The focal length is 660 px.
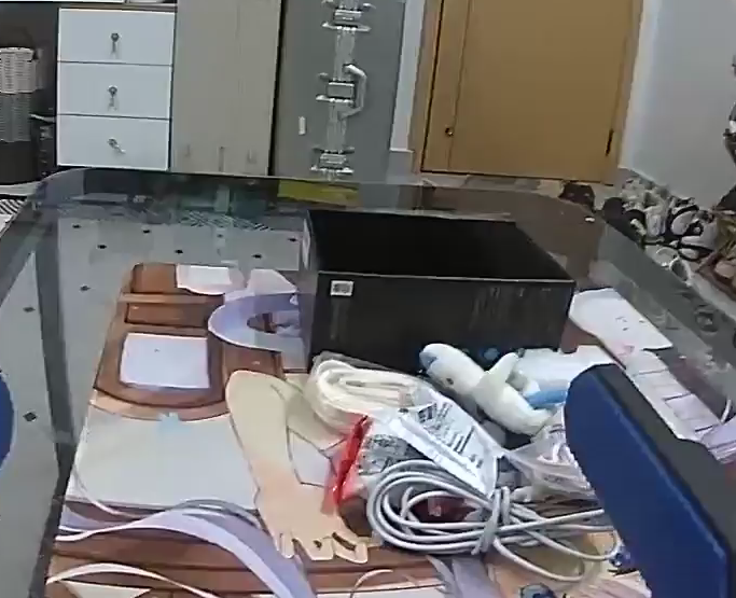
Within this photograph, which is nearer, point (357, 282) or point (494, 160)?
point (357, 282)

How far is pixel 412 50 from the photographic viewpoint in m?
2.27

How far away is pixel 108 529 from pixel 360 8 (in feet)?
5.54

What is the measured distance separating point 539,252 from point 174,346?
27.0cm

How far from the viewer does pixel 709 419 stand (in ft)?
1.38

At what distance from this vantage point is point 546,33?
232.4cm

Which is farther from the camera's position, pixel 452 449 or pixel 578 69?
pixel 578 69

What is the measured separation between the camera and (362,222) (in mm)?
507

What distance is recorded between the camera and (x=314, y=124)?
1840mm

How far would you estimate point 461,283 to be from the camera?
16.30 inches

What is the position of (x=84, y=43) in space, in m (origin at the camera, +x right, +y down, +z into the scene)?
(-0.796, -0.703, 1.635)

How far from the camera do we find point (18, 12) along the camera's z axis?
1814 mm

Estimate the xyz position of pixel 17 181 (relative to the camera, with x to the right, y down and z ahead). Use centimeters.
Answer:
(-109.9, -34.1, 184.9)

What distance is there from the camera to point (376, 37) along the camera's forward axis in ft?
5.73

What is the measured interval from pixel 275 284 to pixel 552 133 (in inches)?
88.14

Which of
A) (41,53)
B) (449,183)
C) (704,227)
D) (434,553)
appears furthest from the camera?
(449,183)

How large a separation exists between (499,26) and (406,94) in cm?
44.0

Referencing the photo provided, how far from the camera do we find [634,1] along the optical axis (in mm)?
2316

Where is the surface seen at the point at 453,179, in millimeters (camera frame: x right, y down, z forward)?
(323, -441, 2442)

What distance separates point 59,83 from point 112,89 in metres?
0.16

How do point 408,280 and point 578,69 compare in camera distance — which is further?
point 578,69

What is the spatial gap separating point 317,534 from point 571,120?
250.0cm

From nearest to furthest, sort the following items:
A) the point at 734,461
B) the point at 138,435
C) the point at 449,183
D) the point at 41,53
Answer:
the point at 138,435 → the point at 734,461 → the point at 41,53 → the point at 449,183
